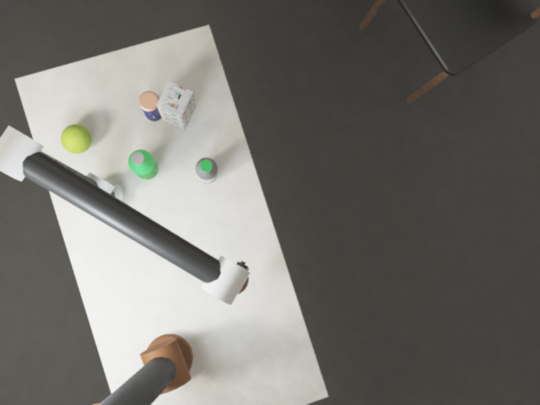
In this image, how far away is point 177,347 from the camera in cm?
145.0

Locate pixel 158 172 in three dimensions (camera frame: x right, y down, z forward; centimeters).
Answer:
(-31.1, -8.3, 160.3)

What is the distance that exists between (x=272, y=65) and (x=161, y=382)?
1565mm

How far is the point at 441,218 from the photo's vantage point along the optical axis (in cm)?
250.7

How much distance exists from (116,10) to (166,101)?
1210mm

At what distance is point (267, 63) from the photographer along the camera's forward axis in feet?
8.14

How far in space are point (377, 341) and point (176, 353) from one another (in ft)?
4.07

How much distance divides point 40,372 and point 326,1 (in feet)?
6.46

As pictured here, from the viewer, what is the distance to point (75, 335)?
233.2 centimetres

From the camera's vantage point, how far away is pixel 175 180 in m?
1.61

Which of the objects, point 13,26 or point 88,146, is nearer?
point 88,146

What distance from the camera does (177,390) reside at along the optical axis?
1568mm

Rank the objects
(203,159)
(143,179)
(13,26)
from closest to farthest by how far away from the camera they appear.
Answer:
1. (203,159)
2. (143,179)
3. (13,26)

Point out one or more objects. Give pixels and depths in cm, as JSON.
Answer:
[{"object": "can", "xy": [149, 105], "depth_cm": 148.0}, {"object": "box", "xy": [176, 105], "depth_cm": 144.2}, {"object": "bottle", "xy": [143, 164], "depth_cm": 143.2}]

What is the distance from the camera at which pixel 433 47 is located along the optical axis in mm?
2074

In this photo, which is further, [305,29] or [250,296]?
[305,29]

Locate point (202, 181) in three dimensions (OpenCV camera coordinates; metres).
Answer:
(-0.184, -0.057, 1.577)

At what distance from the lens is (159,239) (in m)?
1.14
